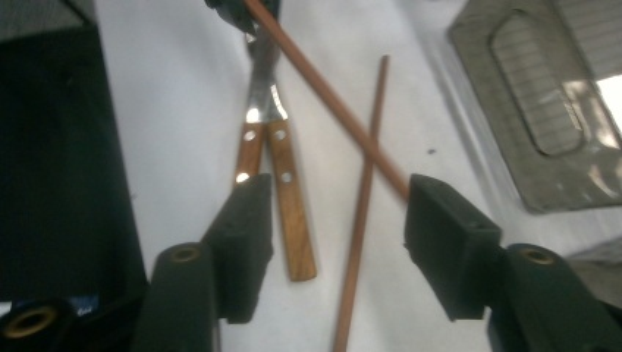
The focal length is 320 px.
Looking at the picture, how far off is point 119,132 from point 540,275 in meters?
0.221

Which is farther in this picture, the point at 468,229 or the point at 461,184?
the point at 461,184

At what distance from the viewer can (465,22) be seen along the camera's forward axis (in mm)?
215

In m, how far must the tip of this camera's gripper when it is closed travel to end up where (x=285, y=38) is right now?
0.094

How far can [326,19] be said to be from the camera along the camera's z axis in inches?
9.09

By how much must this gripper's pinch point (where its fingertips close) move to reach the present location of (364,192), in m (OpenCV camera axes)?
(0.026, 0.004, 0.093)

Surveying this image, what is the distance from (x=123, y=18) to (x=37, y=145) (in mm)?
105

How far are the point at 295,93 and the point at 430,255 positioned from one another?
15.9cm

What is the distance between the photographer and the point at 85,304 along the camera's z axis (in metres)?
0.197

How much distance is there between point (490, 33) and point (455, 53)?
38 millimetres

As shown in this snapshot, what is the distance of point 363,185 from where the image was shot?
20.7cm

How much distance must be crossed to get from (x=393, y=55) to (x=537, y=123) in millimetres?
103

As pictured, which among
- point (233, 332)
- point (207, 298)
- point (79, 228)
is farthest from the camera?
point (79, 228)

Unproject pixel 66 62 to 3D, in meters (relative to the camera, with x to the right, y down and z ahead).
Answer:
(-0.234, -0.109, 0.303)

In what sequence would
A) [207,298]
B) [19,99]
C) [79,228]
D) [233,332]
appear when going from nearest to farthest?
[207,298], [233,332], [79,228], [19,99]

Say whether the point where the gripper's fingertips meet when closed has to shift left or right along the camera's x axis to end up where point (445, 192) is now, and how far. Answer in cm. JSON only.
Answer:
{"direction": "right", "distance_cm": 2.7}

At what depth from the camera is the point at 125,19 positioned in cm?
21.7

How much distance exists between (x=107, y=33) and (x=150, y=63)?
0.121 ft

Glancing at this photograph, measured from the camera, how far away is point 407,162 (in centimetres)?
21.4

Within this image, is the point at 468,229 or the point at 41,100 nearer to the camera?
the point at 468,229

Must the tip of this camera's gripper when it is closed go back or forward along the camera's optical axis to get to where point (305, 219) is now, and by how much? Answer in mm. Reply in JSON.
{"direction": "forward", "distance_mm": 78}

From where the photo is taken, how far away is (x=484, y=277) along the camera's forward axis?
70 millimetres

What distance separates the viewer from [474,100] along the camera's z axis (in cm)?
22.7

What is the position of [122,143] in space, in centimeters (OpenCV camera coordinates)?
(-11.8, -2.1, 19.9)

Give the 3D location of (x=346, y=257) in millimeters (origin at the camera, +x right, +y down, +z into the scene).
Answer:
(23, 50, 198)

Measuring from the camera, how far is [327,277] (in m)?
0.194

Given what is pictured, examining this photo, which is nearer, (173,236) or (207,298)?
(207,298)
